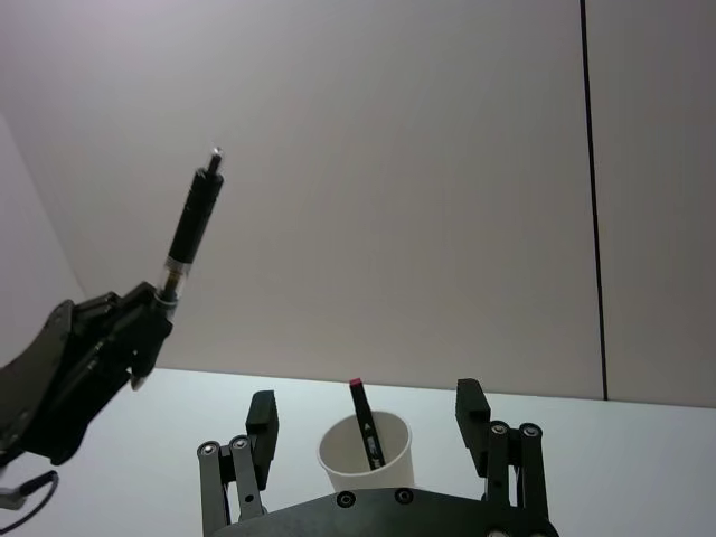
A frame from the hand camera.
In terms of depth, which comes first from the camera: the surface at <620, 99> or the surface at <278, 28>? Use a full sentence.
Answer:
For the surface at <620, 99> versus the surface at <278, 28>, closer to the camera is the surface at <620, 99>.
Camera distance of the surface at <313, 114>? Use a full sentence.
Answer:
The distance between the lens and the surface at <313, 114> is 535 mm.
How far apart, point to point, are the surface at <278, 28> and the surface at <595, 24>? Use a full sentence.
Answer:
Taking depth into account, the surface at <278, 28> and the surface at <595, 24> are 333 mm apart.
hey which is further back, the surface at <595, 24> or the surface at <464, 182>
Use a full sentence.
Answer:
Of the pair the surface at <595, 24> and the surface at <464, 182>, the one farther out is the surface at <464, 182>.
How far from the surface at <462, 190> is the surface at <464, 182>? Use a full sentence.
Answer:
The distance separating the surface at <464, 182> and the surface at <462, 190> is roughly 9 mm.
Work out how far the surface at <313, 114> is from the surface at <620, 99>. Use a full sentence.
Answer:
The segment joining the surface at <313, 114> and the surface at <620, 99> has a length of 325 mm.
